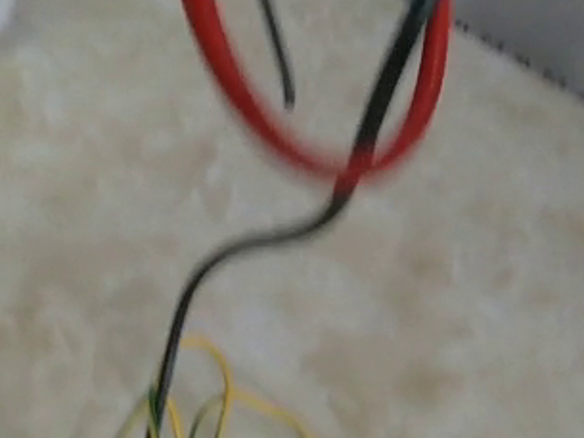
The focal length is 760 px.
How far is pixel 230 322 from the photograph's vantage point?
288mm

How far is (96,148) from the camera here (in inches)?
12.94

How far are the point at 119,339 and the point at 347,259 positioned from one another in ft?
0.386

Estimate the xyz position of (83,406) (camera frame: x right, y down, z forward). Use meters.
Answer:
(-0.068, 0.061, 0.239)

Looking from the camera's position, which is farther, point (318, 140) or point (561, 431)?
point (318, 140)

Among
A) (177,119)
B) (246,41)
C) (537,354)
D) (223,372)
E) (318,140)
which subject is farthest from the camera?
(246,41)

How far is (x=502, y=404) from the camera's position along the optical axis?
1.021 feet

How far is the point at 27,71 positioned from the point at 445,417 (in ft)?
0.791

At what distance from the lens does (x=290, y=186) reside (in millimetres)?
361

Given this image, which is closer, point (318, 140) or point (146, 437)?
point (146, 437)

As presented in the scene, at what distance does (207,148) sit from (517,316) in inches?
6.47

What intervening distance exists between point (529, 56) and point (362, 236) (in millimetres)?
368

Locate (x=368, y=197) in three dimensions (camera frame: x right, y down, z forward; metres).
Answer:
(0.037, -0.010, 0.379)

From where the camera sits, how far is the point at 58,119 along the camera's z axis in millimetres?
333

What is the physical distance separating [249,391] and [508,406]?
112 millimetres

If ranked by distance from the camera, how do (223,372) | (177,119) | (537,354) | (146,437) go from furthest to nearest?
(177,119), (537,354), (223,372), (146,437)

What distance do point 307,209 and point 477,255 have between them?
0.090 meters

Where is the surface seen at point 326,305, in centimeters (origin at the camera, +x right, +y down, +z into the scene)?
(1.4, 3.6, 31.5)

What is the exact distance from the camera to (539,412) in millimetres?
317

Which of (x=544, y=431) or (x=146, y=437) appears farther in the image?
(x=544, y=431)

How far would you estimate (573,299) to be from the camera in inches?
15.03

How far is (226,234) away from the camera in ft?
1.056

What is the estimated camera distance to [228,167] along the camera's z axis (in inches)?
13.98
